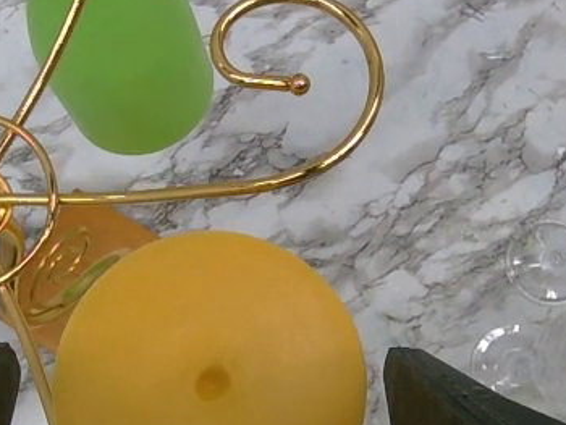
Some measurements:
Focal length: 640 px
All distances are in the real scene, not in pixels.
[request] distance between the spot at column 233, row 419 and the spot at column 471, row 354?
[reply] 38.4cm
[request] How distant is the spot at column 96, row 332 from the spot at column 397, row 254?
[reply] 38.5cm
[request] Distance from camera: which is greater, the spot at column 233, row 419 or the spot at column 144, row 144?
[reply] the spot at column 144, row 144
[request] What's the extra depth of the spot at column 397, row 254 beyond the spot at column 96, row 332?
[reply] 36.0cm
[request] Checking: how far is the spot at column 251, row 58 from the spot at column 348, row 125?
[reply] 10.0cm
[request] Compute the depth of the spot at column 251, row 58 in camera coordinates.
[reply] 55.3cm
